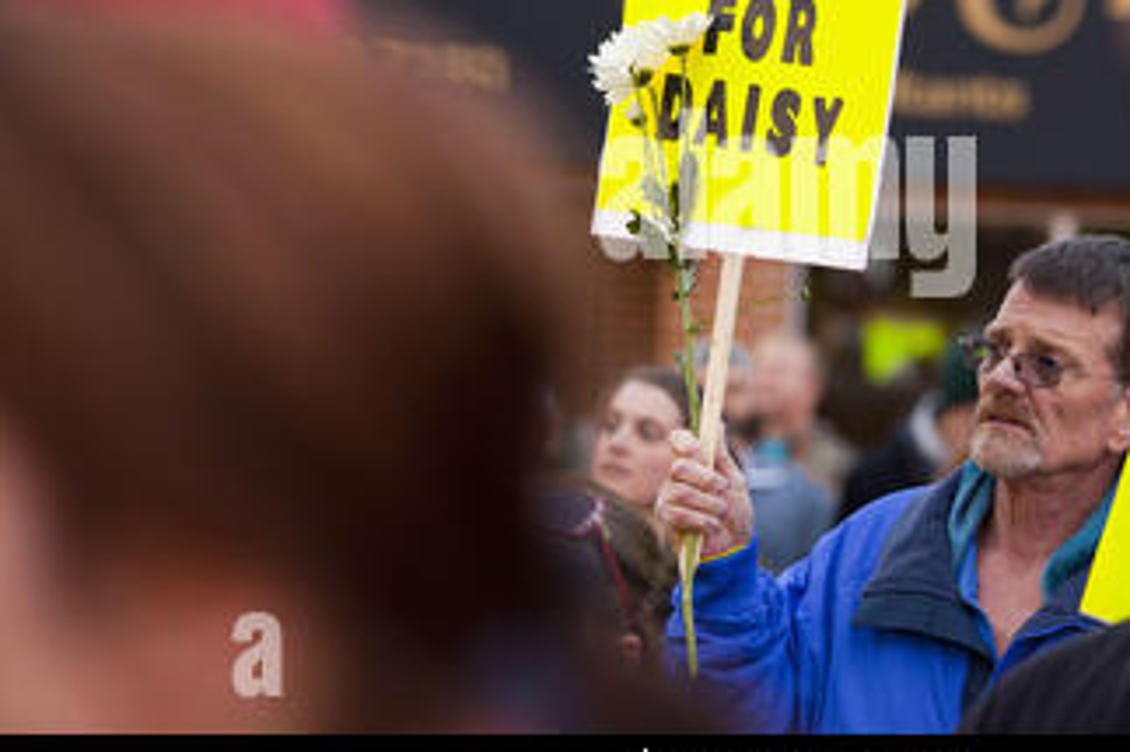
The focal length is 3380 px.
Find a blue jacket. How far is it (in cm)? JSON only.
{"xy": [872, 620], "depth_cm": 337.8}
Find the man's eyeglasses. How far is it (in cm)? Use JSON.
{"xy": [1019, 362], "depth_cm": 355.2}
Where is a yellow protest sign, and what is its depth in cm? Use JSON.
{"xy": [1128, 515], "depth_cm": 317.8}
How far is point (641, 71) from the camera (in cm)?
346.1
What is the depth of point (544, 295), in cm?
184.7
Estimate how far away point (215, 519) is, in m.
1.81
